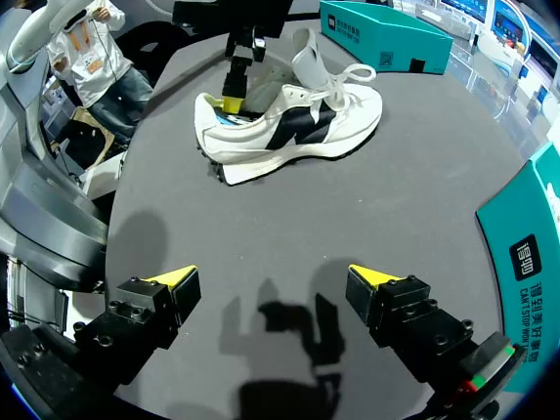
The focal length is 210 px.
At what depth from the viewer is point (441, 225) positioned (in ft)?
0.740

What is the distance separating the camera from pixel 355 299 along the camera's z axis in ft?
0.338

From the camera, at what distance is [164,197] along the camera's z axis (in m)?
0.298

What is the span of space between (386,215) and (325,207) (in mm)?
82

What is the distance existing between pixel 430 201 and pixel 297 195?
0.197 metres

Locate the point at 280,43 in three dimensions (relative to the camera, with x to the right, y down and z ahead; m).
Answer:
(0.008, -0.548, 0.524)

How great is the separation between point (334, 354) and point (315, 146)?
0.859 ft

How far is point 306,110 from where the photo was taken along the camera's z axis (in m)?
0.227

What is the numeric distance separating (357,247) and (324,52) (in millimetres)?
548

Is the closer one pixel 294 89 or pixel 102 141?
pixel 294 89

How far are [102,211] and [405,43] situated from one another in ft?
3.542

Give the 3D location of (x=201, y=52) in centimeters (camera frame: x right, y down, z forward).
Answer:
(-30.0, -60.6, 58.8)

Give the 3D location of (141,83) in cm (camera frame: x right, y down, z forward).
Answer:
(-79.4, -71.1, 82.3)

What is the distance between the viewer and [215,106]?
22.8 centimetres

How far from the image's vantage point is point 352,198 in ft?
0.857

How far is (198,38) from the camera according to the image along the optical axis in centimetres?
163.5

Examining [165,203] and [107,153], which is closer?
[165,203]

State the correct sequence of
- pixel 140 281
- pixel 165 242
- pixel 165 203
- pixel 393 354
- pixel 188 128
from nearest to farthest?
pixel 140 281 → pixel 393 354 → pixel 165 242 → pixel 165 203 → pixel 188 128

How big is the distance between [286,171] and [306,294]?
16.8 cm

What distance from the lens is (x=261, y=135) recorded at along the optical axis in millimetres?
226

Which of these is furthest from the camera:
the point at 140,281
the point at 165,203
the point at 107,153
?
the point at 107,153

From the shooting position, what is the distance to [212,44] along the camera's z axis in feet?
2.023

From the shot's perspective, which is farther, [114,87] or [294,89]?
[114,87]
